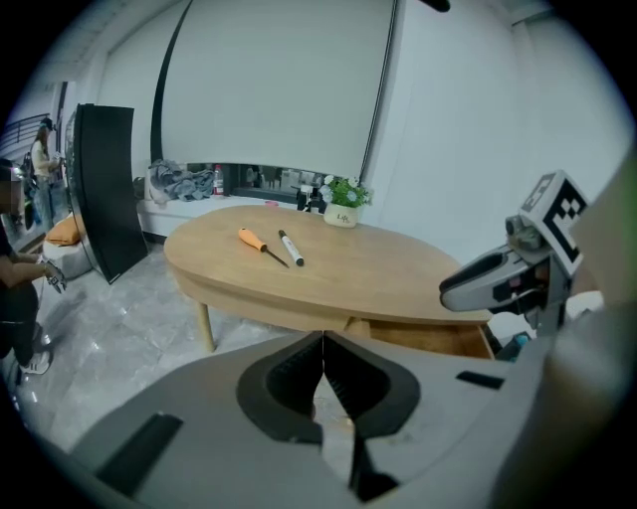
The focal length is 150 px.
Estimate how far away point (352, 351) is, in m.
0.075
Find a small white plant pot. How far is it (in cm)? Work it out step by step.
Location: (341, 216)
Endpoints: (325, 212), (357, 219)
Span in pixels = √((357 - 325)² + (219 - 212)²) = 33 px
Physical span ≈ 12.1 cm
Distance = focal length · physical span / span in pixels = 150 · 12.1 / 33 = 55.0 cm
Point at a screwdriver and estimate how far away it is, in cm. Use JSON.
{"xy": [246, 236], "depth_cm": 31.3}
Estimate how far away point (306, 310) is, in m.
0.275
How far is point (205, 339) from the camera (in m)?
0.419
